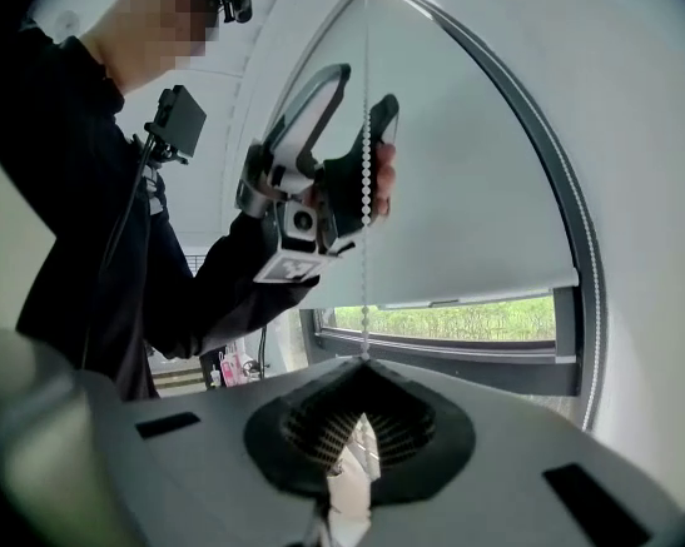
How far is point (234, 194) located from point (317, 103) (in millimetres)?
2710

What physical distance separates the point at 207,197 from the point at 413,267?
327.4cm

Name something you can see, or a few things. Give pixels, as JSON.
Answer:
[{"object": "chain", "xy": [367, 200]}]

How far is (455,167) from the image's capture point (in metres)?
0.29

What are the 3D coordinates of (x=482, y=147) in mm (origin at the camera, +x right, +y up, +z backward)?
(238, 222, -237)

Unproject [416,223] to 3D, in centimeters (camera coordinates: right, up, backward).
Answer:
(15.6, 10.8, -37.6)

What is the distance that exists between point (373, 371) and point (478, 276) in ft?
0.96

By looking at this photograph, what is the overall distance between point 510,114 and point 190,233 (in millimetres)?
4827

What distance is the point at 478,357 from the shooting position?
0.27 metres

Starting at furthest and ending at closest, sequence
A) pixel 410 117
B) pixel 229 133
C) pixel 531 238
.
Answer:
pixel 229 133 > pixel 410 117 > pixel 531 238

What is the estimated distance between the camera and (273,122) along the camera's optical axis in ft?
3.79

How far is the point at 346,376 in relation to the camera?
0.288 ft

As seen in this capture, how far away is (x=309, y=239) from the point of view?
15.1 centimetres

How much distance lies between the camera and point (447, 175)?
30.2cm

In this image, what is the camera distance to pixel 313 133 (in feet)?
0.39

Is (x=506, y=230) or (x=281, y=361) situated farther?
(x=281, y=361)

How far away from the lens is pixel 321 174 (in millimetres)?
169
